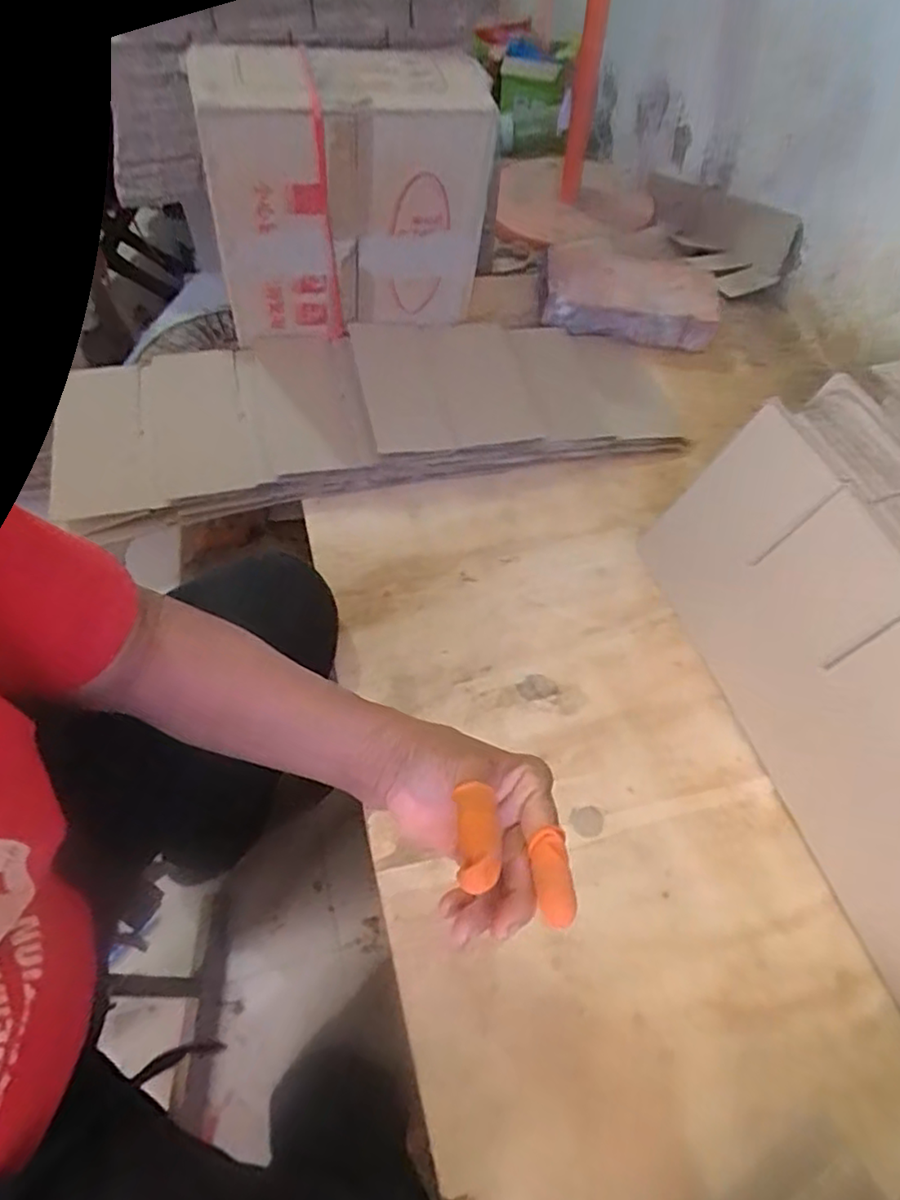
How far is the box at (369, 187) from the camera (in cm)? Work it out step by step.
Edge pixels: (196, 128), (497, 128)
True span ~ 31.7 cm
Apparent span = 497 - 196 = 301 px
Focal length ~ 650 px
Depth = focal length * true span / apparent span = 650 * 31.7 / 301 = 68.5 cm
